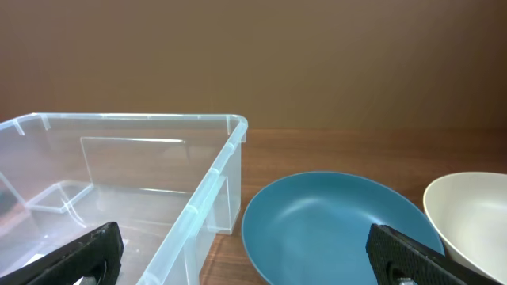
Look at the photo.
The lateral correction needed for the blue bowl at (x=314, y=210) is to the right.
Along where the gripper points, the separation between its tips and the container at (x=139, y=170) is 29 centimetres.
Measured left/right from the fingertips, the container at (x=139, y=170) sits 18 centimetres left.
The fingertips would draw even with the blue bowl at (x=314, y=210) after a forward move of 22 centimetres.
